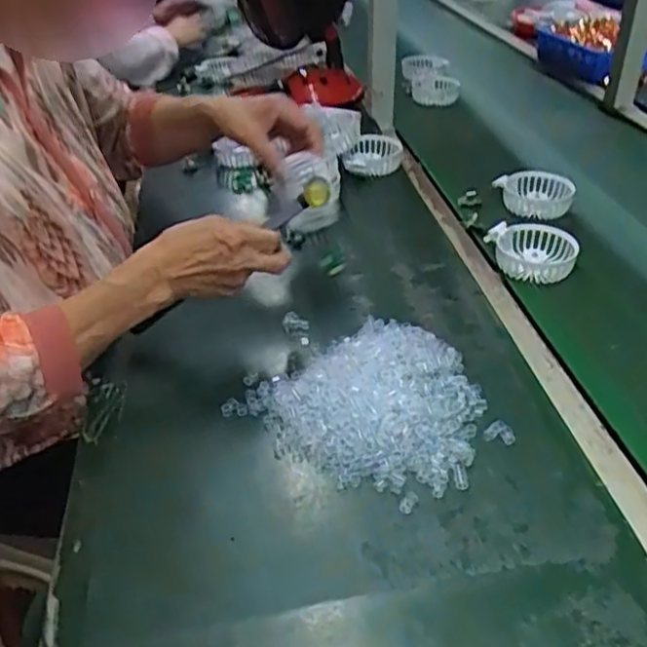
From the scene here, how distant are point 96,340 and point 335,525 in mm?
276

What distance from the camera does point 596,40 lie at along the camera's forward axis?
1487 millimetres

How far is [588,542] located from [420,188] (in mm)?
619

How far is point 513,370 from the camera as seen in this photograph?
63.3 centimetres

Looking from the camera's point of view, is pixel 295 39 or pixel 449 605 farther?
pixel 295 39

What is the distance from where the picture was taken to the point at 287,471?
55.8 centimetres

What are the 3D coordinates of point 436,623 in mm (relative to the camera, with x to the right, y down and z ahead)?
(74, 198, 438)

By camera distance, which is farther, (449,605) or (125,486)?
(125,486)

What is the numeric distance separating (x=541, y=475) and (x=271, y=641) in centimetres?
24.7

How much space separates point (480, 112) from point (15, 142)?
100.2 centimetres

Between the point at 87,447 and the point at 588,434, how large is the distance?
17.30 inches

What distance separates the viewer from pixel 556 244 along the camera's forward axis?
0.81 meters

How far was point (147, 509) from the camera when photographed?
0.53m

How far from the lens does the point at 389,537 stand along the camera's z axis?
49.4 cm

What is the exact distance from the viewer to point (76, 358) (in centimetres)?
59.9

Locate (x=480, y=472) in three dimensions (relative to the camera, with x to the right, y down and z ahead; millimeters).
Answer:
(129, 122, 542)

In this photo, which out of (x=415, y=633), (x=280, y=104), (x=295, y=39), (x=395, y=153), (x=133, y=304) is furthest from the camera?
(x=295, y=39)

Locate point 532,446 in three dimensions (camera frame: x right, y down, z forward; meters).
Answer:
(0.176, 0.104, 0.558)

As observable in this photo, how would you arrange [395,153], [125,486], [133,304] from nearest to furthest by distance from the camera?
1. [125,486]
2. [133,304]
3. [395,153]

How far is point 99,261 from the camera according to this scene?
687 mm

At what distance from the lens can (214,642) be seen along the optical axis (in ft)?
1.47

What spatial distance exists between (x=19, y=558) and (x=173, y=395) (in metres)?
0.38

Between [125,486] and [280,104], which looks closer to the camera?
[125,486]
